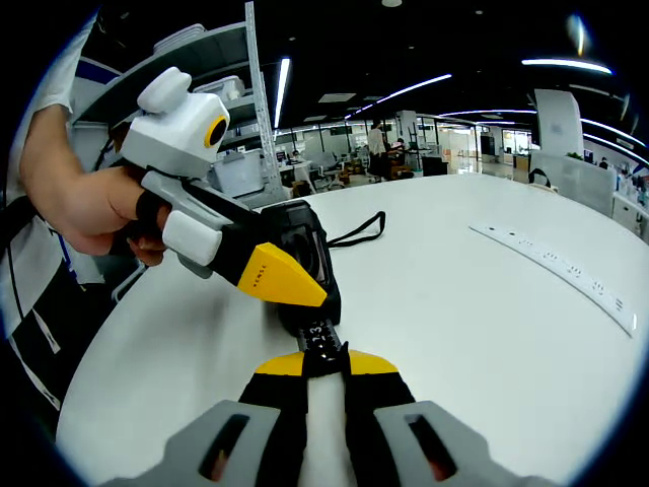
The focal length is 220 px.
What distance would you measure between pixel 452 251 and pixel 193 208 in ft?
0.812

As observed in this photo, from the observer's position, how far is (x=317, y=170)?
176.78 inches

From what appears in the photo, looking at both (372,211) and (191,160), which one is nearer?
(191,160)

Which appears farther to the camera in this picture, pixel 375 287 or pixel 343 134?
pixel 343 134

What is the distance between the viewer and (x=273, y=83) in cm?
316.5

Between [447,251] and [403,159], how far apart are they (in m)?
4.523

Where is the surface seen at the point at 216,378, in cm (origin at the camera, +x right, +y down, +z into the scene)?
(-7.7, 8.8, 11.3)

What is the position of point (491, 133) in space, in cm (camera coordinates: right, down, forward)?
(479.2, -345.3, 426.2)

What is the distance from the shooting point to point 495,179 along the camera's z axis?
61.2 centimetres

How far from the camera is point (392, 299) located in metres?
0.167

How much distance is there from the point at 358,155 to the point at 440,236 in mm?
5654

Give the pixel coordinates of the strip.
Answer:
(563, 263)

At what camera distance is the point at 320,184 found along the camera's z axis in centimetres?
444.8

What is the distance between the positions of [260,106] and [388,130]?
18.238 ft

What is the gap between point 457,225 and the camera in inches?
10.92

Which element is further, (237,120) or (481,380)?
(237,120)

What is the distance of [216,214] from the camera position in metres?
0.116

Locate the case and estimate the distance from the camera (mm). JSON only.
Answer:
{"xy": [304, 248], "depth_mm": 139}

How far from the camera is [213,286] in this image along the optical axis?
0.750 ft
